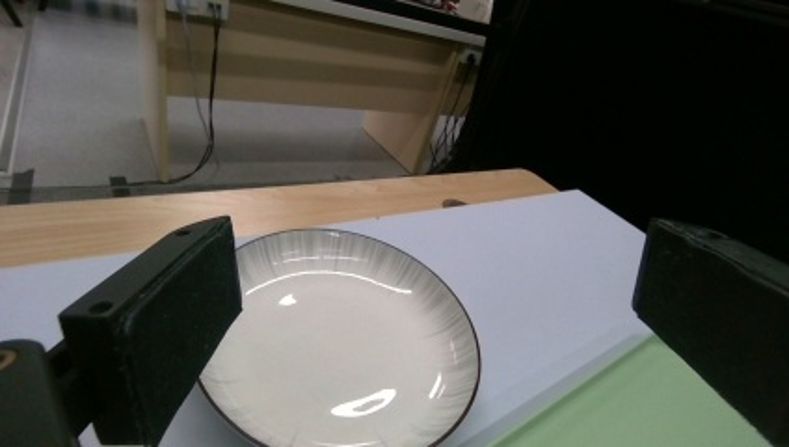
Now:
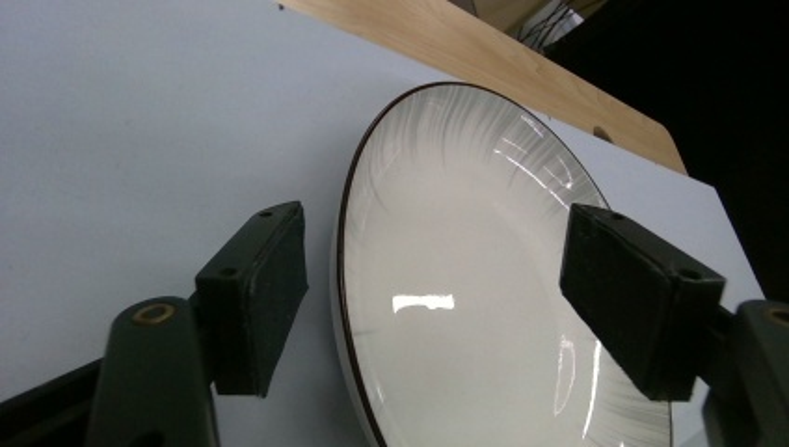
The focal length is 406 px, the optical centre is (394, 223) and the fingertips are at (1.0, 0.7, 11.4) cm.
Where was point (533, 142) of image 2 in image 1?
[336, 243]
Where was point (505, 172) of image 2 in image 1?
[328, 265]
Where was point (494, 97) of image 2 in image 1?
[291, 233]
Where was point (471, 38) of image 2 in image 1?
[314, 197]
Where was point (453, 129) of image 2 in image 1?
[275, 258]
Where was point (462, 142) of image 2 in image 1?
[286, 262]
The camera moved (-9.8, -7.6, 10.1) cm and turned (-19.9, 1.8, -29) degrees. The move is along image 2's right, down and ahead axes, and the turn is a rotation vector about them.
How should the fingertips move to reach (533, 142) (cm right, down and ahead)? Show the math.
Same point in image 1: (336, 243)
Lens distortion: small
With the camera's turn undone = (336, 243) rotated by (19.9, -1.8, 29) degrees = (354, 67)
Disparity in x = 354 - 533 = -179 px
Pixels from centre = 354 - 394 = -40 px
Depth = (focal length * move right - pixels from centre * move ahead) / disparity = (406 * (-9.8) - (-40) * 10.1) / (-179) = (-3978.8 - (-404)) / (-179) = -3574.8 / (-179) = 20.0 cm
Right of the camera = (x - centre x) * depth / focal length = (533 - 394) * 20.0 / 406 = 6.8 cm
Down from the camera = (y - centre y) * depth / focal length = (142 - 223) * 20.0 / 406 = -4.0 cm
Offset = (right, down, depth) - fingertips = (6.8, -4.0, 20.0) - (1.0, 0.7, 11.4) = (5.8, -4.7, 8.6) cm
Is that point where the fingertips would close? no
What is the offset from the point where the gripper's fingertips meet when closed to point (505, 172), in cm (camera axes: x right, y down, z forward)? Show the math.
Same point in image 1: (328, 265)
Lens distortion: small
With the camera's turn undone = (328, 265) rotated by (19.9, -1.8, 29) degrees = (336, 85)
Disparity in x = 336 - 505 = -169 px
Pixels from centre = 336 - 394 = -58 px
Depth = (focal length * move right - pixels from centre * move ahead) / disparity = (406 * (-9.8) - (-58) * 10.1) / (-169) = (-3978.8 - (-585.8)) / (-169) = -3393 / (-169) = 20.1 cm
Right of the camera = (x - centre x) * depth / focal length = (505 - 394) * 20.1 / 406 = 5.5 cm
Down from the camera = (y - centre y) * depth / focal length = (172 - 223) * 20.1 / 406 = -2.5 cm
Offset = (right, down, depth) - fingertips = (5.5, -2.5, 20.1) - (1.0, 0.7, 11.4) = (4.5, -3.2, 8.7) cm
Is that point where the fingertips would close? no
